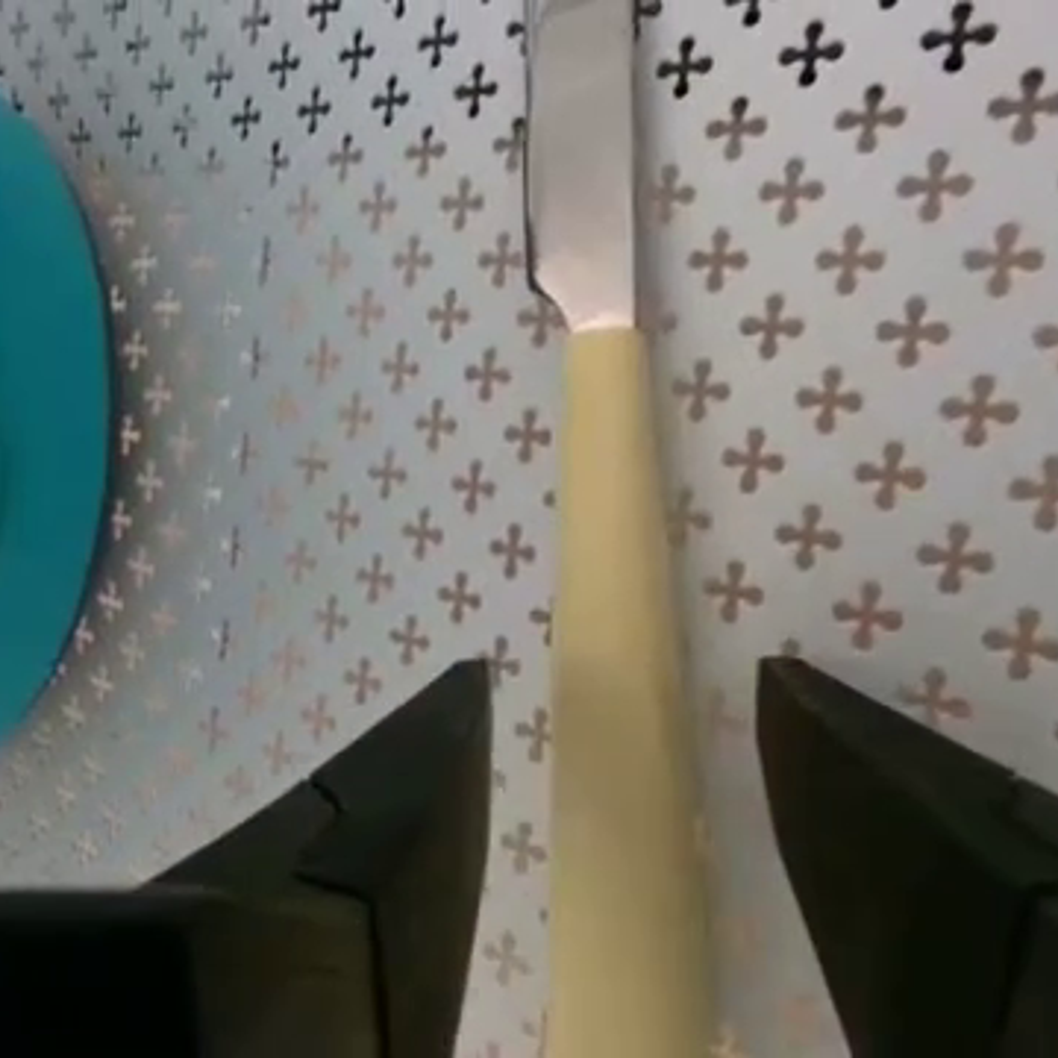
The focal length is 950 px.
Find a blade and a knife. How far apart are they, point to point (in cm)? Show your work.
Blade: at (580, 119), depth ≈ 11.7 cm
Knife: at (627, 871), depth ≈ 10.8 cm
Offset in the image plane ≈ 9.0 cm
Depth offset = 11.7 - 10.8 = 0.9 cm
Straight-line distance = √(offset in the image plane² + depth offset²) = √(9.0² + 0.9²) = 9.0 cm
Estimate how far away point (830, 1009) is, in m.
0.108
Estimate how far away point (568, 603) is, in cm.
11.3
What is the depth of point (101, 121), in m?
0.176
